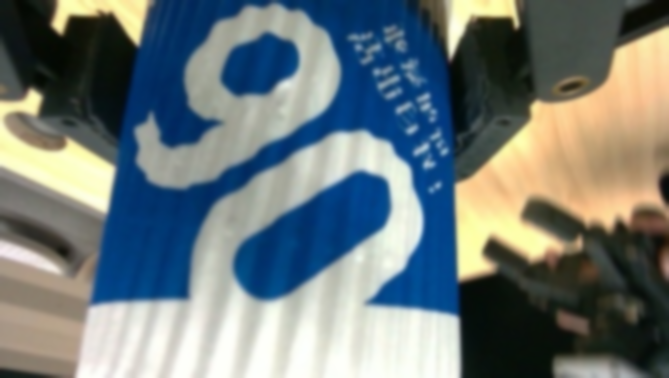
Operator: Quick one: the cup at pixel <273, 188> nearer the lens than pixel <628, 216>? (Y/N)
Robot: Y
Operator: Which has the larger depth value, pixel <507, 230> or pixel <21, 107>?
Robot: Pixel <507, 230>
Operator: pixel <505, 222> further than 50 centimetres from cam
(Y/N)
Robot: N
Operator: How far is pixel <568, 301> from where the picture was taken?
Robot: 28.5 centimetres
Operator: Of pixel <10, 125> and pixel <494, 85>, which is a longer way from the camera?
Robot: Pixel <10, 125>
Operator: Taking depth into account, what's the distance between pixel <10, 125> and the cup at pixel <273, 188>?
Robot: 40.4 centimetres
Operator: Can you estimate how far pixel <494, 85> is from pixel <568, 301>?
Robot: 29.8 centimetres
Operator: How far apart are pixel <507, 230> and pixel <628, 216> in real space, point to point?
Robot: 13.9 centimetres
